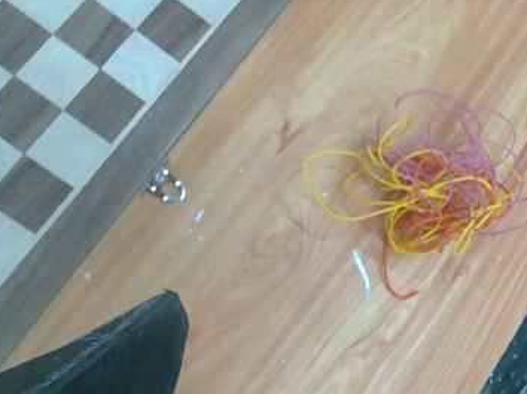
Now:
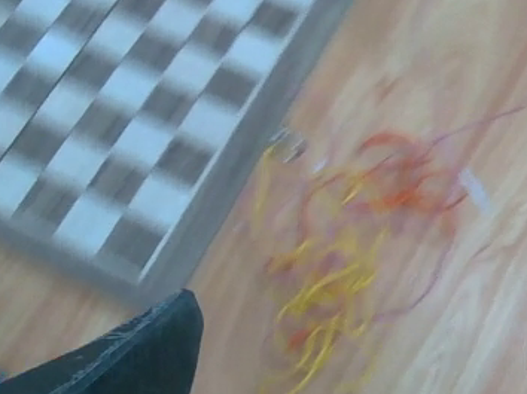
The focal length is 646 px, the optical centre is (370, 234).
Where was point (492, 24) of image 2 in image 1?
[418, 81]
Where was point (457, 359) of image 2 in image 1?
out of view
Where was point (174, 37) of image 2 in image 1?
[41, 23]
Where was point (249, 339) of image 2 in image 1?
out of view
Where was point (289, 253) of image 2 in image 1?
hidden
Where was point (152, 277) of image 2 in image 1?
out of view
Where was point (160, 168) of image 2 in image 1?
out of view
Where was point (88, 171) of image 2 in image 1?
out of view
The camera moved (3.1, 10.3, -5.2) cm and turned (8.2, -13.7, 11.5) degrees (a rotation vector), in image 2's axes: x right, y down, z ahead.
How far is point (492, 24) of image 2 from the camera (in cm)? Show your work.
Match in image 1: (418, 81)
Lens distortion: small
Without the rotation = (418, 81) rotated by (-8.2, 13.7, -11.5) degrees = (552, 149)
Disparity in y = 149 − 24 = 125 px
Pixels from centre = 149 − 234 = -85 px
Depth = (focal length × move down − pixels from centre × move ahead) ÷ disparity = (646 × 10.3 − (-85) × (-5.2)) ÷ 125 = (6653.8 − 442) ÷ 125 = 6211.8 ÷ 125 = 49.7 cm
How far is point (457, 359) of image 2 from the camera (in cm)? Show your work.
Match in image 1: out of view, so can't triangulate
Depth ≈ 40.5 cm
